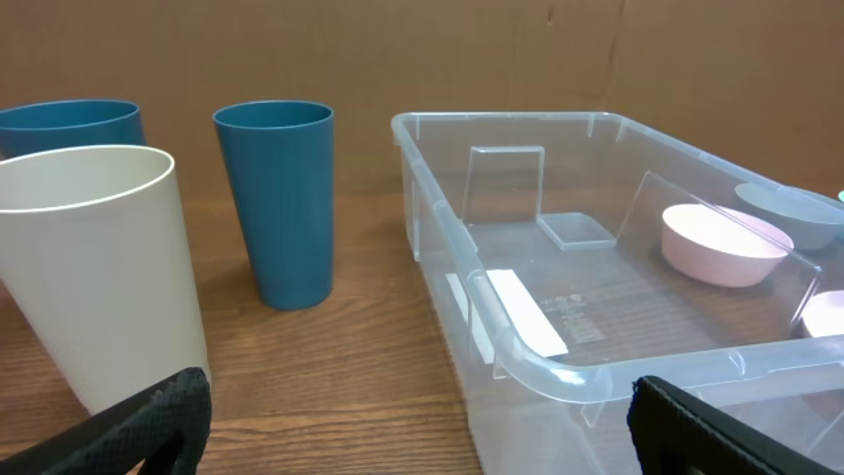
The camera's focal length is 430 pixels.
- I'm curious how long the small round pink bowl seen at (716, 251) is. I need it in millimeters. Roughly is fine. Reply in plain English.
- Roughly 111 mm at its longest.
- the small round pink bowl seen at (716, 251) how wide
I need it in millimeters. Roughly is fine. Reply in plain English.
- roughly 68 mm
